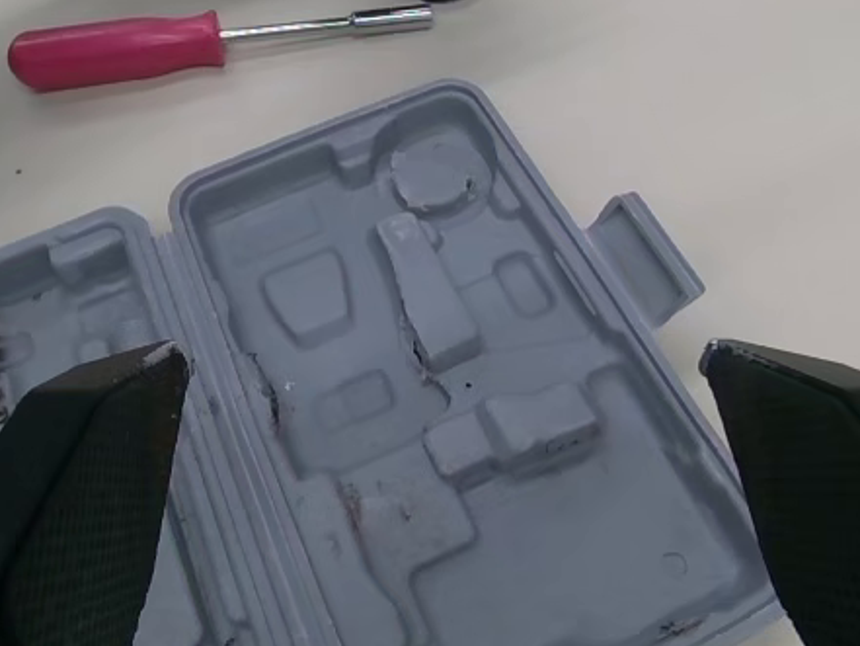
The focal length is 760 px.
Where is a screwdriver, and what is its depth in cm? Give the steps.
Position in the image: (137, 47)
Endpoints: (10, 64), (432, 11)
Apparent span = √((432 − 10)² + (64 − 11)²) = 425 px
Real span ≈ 16.8 cm
Depth = focal length × real span / apparent span = 760 × 16.8 / 425 = 30.0 cm
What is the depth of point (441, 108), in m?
0.272
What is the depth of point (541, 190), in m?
0.249
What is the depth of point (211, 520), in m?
0.207
